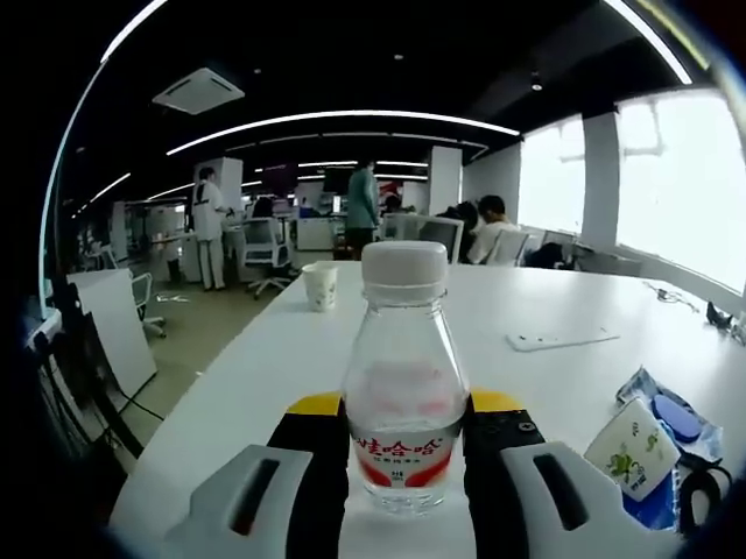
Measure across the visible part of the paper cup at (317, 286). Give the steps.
Real span ≈ 5.8 cm
Opposite edges: (305, 286), (336, 286)
Span in the image = 336 - 305 = 31 px
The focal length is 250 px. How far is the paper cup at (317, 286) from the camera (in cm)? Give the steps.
Distance = focal length · real span / span in the image = 250 · 5.8 / 31 = 46.8 cm
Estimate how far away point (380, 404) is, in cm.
8.3
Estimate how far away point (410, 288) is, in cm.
8.0
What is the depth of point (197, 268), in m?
2.66
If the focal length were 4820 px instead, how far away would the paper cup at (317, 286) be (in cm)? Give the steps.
Distance = focal length · real span / span in the image = 4820 · 5.8 / 31 = 901.8 cm
